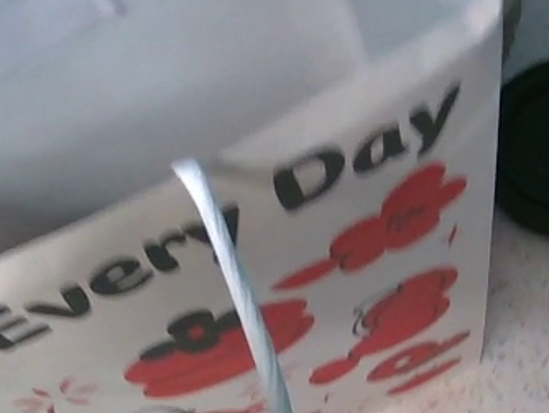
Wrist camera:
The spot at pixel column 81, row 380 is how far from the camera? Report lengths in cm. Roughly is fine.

16

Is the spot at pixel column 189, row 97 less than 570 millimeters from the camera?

Yes.

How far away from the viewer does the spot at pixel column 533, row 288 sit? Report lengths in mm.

349

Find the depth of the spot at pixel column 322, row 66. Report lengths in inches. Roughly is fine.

11

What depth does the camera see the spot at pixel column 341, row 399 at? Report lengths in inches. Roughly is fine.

11

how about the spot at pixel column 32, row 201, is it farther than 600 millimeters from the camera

No.

